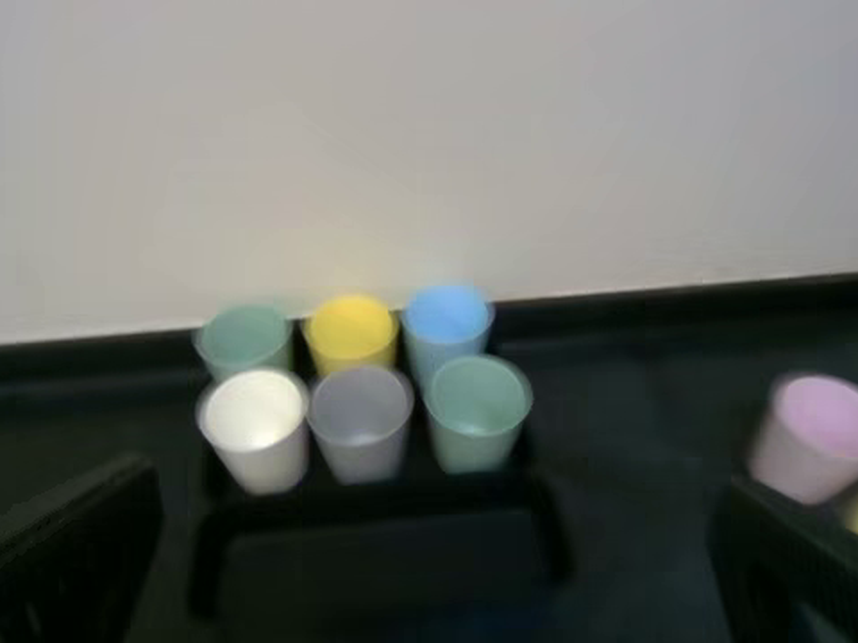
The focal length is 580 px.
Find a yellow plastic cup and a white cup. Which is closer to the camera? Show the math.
Yellow plastic cup: at (351, 327), depth: about 51.3 cm
White cup: at (251, 408), depth: about 44.9 cm
Comparison: 44.9 < 51.3
Answer: white cup
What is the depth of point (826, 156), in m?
0.50
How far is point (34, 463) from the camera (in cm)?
49.6
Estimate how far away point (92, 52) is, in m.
0.38
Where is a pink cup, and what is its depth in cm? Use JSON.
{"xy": [832, 434], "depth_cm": 44.4}
